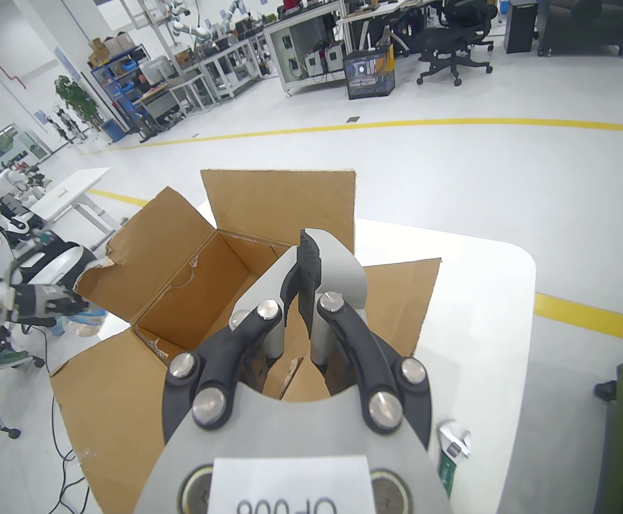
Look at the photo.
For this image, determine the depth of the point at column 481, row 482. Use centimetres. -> Roughly 25.2 centimetres.
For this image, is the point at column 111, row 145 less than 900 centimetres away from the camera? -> Yes.
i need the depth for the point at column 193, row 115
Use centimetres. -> Roughly 447.7 centimetres.
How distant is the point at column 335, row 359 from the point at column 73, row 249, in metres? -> My estimate is 2.506 metres.
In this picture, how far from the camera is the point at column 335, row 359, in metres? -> Roughly 0.090 metres from the viewpoint.
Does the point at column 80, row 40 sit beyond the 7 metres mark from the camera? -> No.
